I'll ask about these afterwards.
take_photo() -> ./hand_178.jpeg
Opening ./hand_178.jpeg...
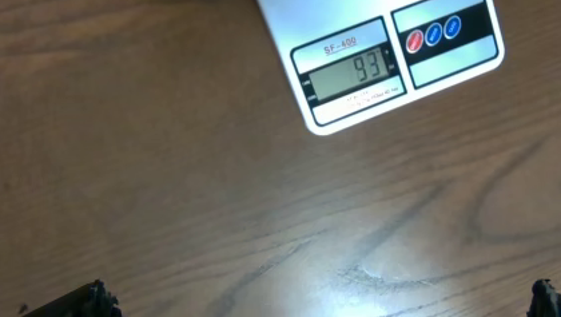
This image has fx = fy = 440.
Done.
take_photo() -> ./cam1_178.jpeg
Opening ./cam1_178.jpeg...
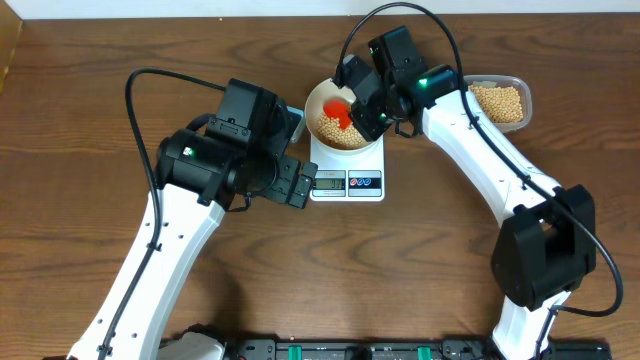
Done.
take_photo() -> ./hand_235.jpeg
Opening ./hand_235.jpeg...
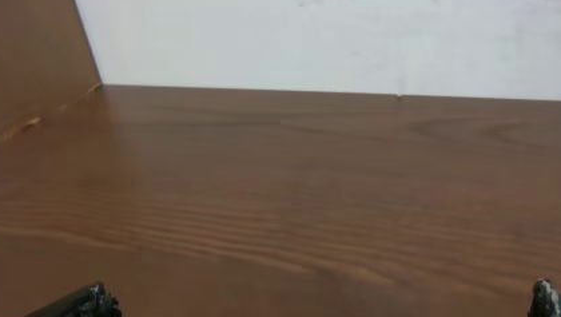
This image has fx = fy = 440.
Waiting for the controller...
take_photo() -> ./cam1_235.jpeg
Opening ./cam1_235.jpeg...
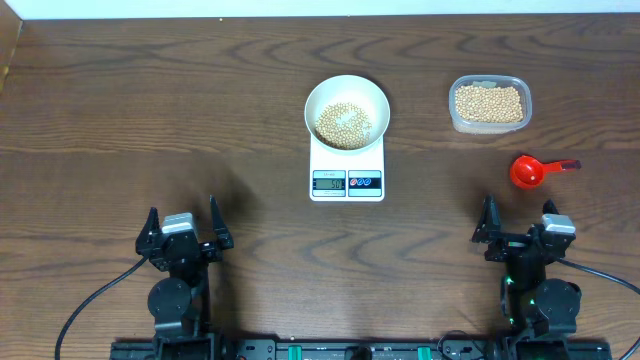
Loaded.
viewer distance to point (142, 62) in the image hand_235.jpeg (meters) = 0.70
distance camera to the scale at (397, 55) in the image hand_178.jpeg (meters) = 0.29
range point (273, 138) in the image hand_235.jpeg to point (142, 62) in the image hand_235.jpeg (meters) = 0.30
